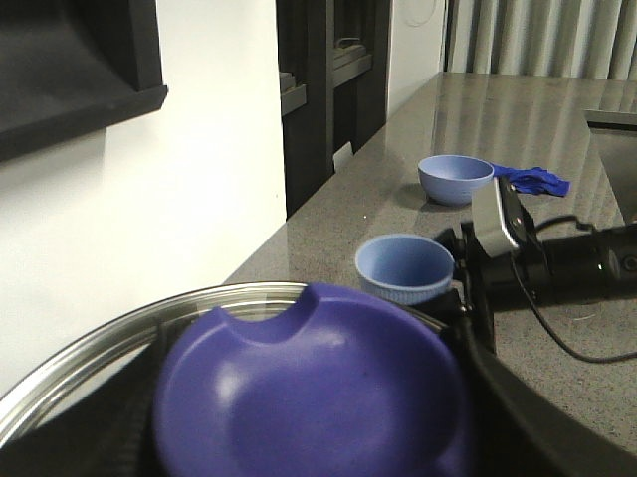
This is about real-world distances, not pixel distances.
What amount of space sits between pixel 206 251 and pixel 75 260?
0.748 feet

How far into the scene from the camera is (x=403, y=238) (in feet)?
1.581

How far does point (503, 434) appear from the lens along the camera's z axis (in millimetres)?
76

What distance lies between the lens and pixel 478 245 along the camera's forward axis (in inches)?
17.43

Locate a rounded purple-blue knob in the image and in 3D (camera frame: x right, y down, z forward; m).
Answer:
(308,388), at (-0.002, 0.031, 0.091)

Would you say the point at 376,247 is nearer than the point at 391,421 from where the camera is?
No

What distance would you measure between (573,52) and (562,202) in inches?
60.99

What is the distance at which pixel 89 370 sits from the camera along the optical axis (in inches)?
6.55

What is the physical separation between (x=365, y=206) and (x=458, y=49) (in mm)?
1752

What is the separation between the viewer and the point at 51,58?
365 mm

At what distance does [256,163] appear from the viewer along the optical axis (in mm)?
773

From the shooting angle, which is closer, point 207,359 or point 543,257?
point 207,359

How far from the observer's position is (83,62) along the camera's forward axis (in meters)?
0.386

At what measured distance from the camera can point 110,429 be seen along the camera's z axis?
6.8 centimetres

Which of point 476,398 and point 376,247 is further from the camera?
point 376,247

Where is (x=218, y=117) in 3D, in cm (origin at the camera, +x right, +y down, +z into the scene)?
(-13.2, -13.3, 64.5)

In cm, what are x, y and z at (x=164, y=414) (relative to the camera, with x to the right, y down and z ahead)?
(-2.4, 3.1, 7.7)

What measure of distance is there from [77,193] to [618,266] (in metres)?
0.459
